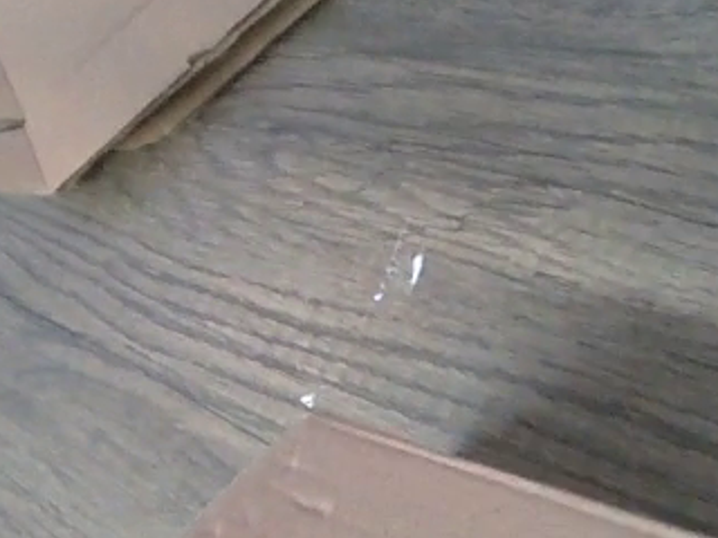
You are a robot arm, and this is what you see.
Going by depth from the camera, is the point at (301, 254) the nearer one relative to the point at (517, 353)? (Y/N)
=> N
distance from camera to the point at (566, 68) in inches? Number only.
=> 12.7
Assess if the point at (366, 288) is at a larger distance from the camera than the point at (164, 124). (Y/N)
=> N
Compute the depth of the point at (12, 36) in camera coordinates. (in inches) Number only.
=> 17.2
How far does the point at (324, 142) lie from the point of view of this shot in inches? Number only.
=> 14.2
